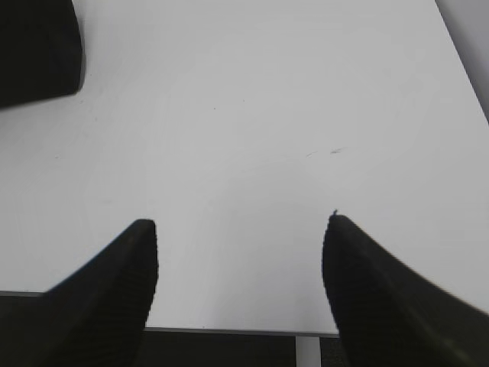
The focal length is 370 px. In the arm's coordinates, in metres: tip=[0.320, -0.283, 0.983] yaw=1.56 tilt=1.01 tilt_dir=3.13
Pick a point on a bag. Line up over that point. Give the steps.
Bag: at (34, 50)
Spot straight below the gripper: (240, 349)
Offset right in the picture ~ -0.206 m
Offset up in the picture ~ 0.275 m
Picture right, in the arm's axes = (cos(yaw), sin(yaw)) = (cos(1.56), sin(1.56)) = (0.011, 1.000)
Picture up, in the arm's axes = (-sin(yaw), cos(yaw)) = (-1.000, 0.011)
Move = offset right * picture right + offset up * picture up = -0.206 * (0.011, 1.000) + 0.275 * (-1.000, 0.011) = (-0.277, -0.203) m
Target = tip + move = (0.320, -0.283) + (-0.277, -0.203) = (0.043, -0.486) m
Distance to move = sqrt((-0.277)**2 + (-0.203)**2) = 0.343 m
Lined up to begin with (within 0.02 m)? 0.343 >= 0.02, so no
